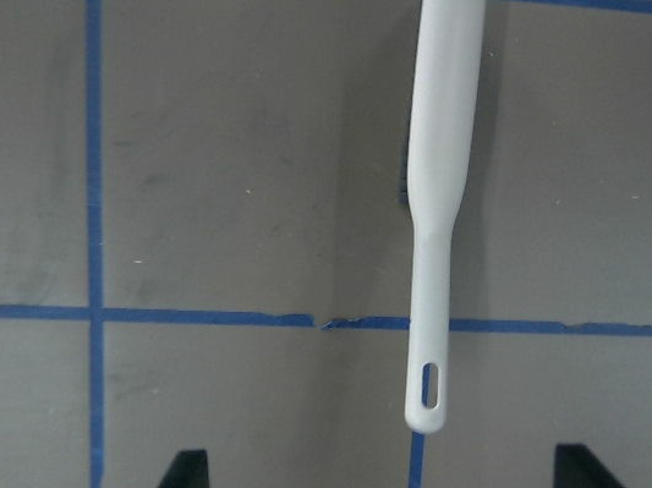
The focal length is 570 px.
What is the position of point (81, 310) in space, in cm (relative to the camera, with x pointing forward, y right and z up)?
(40.2, -17.2, -4.7)

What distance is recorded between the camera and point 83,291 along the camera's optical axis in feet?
1.315

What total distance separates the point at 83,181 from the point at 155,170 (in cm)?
4.9

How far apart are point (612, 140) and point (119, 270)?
1.209ft

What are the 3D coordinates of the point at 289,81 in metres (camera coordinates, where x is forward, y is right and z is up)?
(0.394, -0.025, 0.112)

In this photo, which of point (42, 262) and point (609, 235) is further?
point (609, 235)

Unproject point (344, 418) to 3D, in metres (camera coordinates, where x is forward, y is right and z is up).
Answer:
(0.426, 0.014, -0.132)

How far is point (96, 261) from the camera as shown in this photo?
399mm

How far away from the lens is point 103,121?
0.389m

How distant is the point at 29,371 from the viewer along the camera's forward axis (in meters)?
0.404

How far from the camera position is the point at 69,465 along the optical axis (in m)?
0.414

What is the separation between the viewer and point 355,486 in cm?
43.2

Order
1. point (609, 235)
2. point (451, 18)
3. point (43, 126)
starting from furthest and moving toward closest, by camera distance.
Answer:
point (609, 235), point (43, 126), point (451, 18)

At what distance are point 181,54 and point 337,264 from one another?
179mm

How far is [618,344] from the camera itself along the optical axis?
43.4 cm

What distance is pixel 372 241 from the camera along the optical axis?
41.2cm

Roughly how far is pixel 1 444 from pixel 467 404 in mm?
344

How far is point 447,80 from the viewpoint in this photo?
352 millimetres

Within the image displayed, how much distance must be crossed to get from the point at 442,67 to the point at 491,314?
18.5 centimetres

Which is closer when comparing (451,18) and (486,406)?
(451,18)

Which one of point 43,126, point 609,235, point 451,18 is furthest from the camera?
point 609,235

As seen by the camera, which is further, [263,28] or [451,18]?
[263,28]

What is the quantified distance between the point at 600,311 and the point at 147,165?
1.151 feet
